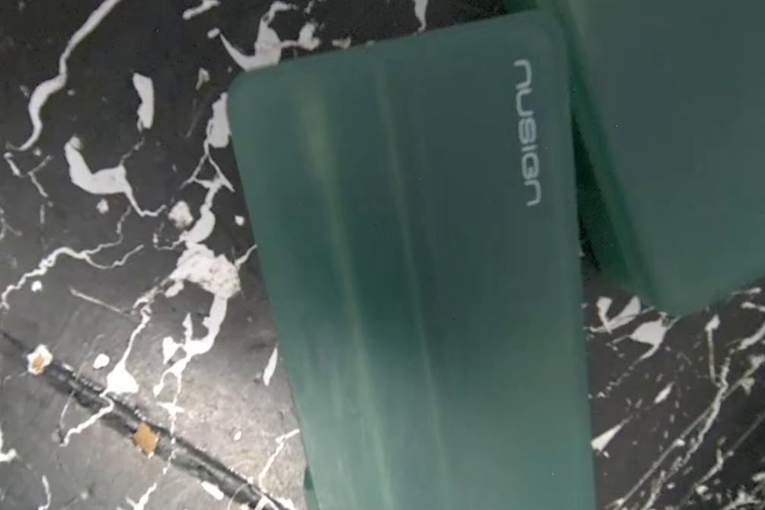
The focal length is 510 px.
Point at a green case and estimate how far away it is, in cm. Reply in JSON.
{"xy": [400, 144], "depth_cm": 9.9}
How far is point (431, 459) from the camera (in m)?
0.118
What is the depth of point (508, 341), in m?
0.112
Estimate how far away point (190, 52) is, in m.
0.116
